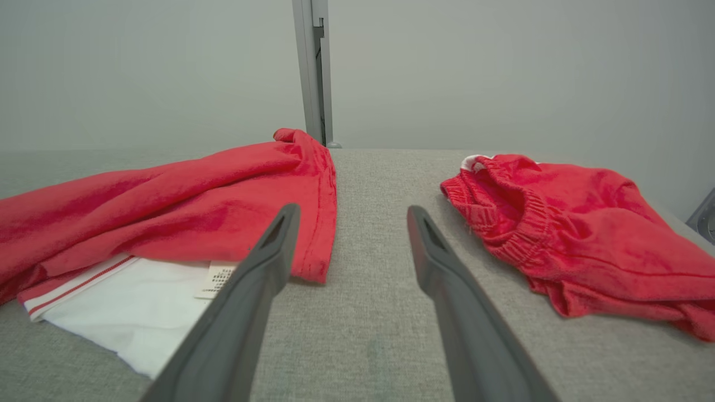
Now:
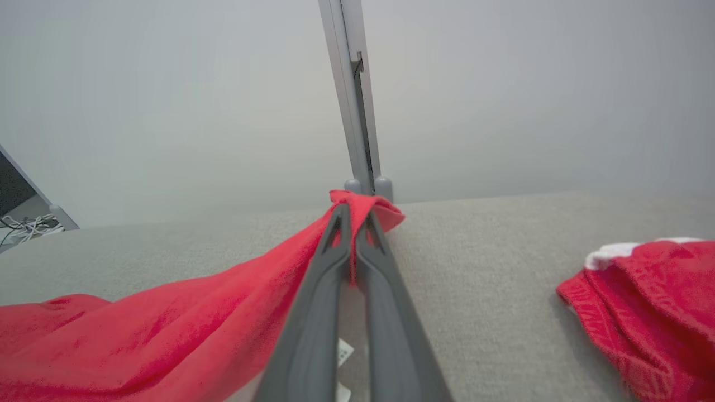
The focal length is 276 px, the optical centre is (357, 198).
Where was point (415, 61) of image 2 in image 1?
[370, 35]
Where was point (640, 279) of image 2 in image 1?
[492, 168]
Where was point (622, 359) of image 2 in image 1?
[467, 207]
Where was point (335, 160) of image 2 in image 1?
[291, 121]
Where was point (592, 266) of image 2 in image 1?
[465, 167]
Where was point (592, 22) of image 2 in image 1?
[515, 22]
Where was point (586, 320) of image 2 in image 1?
[452, 194]
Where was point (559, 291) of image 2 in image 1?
[441, 185]
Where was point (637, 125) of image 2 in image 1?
[546, 118]
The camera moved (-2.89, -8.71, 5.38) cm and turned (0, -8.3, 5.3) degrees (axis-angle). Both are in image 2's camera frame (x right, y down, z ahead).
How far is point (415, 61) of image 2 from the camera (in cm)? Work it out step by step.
Match in image 1: (370, 35)
Lens distortion: small
Corrected for the turn = (370, 35) rotated by (0, 8.3, -5.3) degrees = (395, 30)
Disparity in y = 30 − 61 = -31 px
Pixels from centre = 30 − 198 = -168 px
Depth = (focal length × move down − pixels from centre × move ahead) / disparity = (276 × (-8.71) − (-168) × 5.38) / (-31) = (-2403.96 − (-903.84)) / (-31) = -1500.12 / (-31) = 48.4 cm
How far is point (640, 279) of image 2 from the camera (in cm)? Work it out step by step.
Match in image 1: (492, 168)
Lens distortion: too large to triangulate
Estimated depth ≈ 16.1 cm
